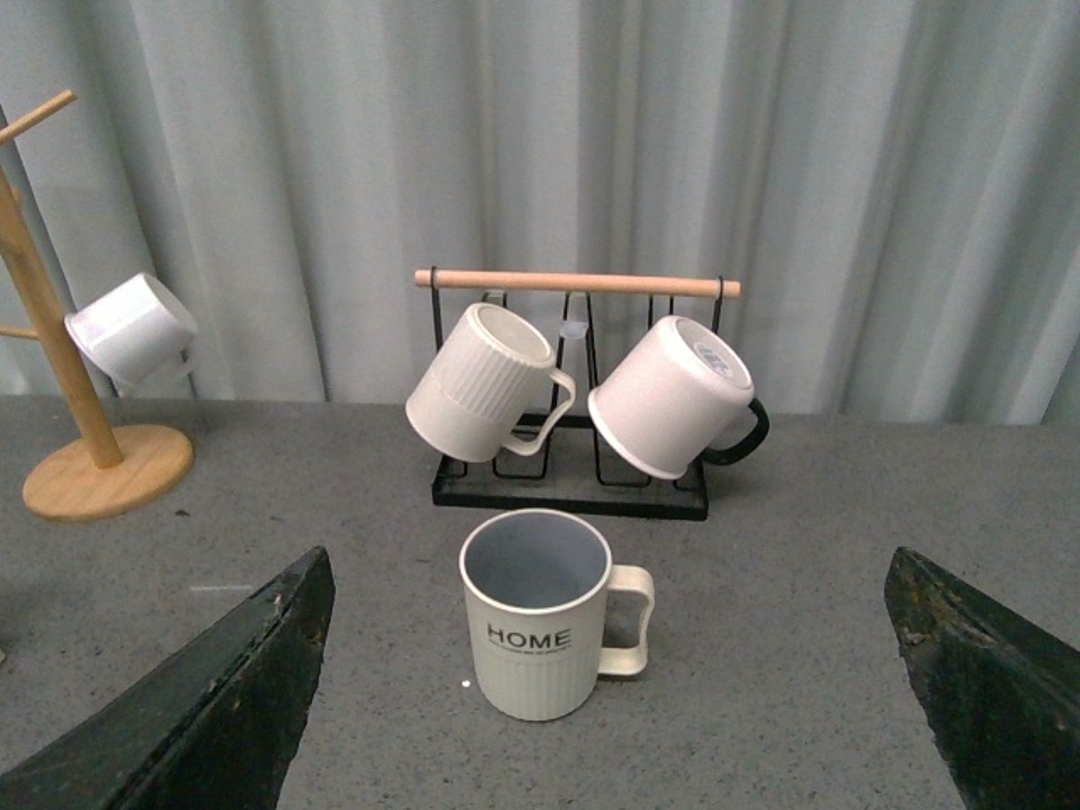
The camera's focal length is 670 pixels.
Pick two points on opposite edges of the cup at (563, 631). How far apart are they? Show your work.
Real span: about 11.7 cm
Endpoints: (544, 508), (576, 708)
Apparent span = sqrt((576 - 544)^2 + (708 - 508)^2) = 203 px
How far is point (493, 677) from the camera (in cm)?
37.7
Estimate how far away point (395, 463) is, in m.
0.61
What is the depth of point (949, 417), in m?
0.70
